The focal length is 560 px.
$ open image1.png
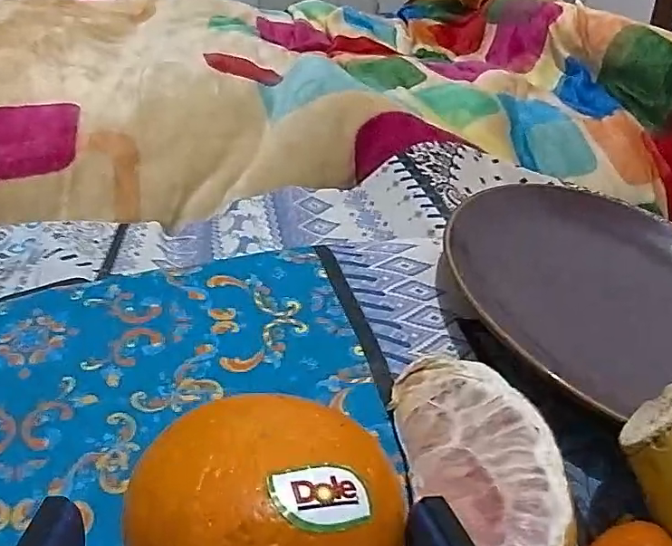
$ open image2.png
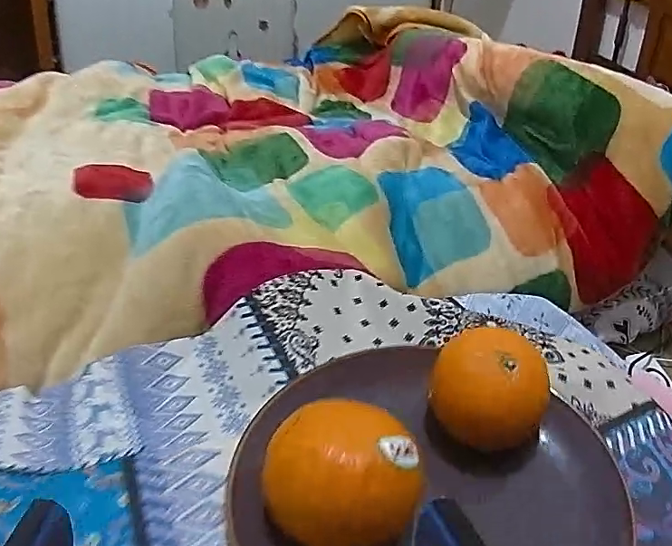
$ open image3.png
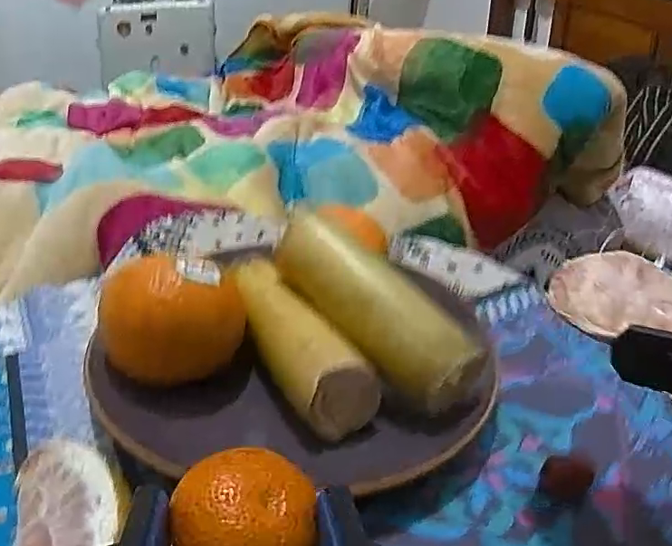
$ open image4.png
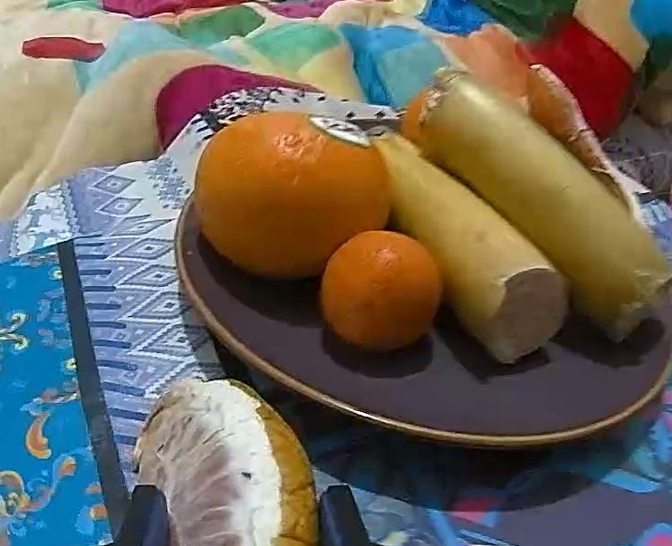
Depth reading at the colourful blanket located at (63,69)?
Looking through the camera, the colourful blanket located at (63,69) is about 16.6 in away.
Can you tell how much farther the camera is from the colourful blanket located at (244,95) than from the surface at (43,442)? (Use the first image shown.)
The distance from the camera to the colourful blanket located at (244,95) exceeds that to the surface at (43,442) by 12.7 in.
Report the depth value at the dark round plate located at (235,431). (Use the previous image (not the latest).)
The dark round plate located at (235,431) has a depth from the camera of 8.8 in.
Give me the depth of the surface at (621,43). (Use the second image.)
The surface at (621,43) lies at roughly 54.2 in from the camera.
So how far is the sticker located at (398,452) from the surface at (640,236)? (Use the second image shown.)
In the real scene, the sticker located at (398,452) and the surface at (640,236) are separated by 19.9 in, point to point.
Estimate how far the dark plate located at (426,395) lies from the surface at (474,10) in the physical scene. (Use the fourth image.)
distance from the surface at (474,10) to the dark plate located at (426,395) is roughly 25.0 in
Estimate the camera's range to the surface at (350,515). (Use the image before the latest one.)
The surface at (350,515) sits 3.9 in from the camera.
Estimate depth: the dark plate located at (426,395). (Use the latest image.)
Along the camera's viewing axis, the dark plate located at (426,395) is 6.3 in out.
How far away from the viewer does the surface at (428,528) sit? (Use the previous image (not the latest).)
The camera is separated from the surface at (428,528) by 7.7 in.
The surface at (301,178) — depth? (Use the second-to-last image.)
The surface at (301,178) has a depth from the camera of 23.6 in.
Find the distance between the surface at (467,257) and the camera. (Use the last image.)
By my estimate, the surface at (467,257) is 6.7 in from the camera.
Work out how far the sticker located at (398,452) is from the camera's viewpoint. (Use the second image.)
By my estimate, the sticker located at (398,452) is 8.1 in from the camera.
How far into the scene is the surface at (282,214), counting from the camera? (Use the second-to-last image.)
The depth of the surface at (282,214) is 21.5 in.
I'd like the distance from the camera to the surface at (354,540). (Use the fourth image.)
From where the picture was taken, the surface at (354,540) is about 3.6 in away.
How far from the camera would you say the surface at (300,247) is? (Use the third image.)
Looking through the camera, the surface at (300,247) is about 9.9 in away.
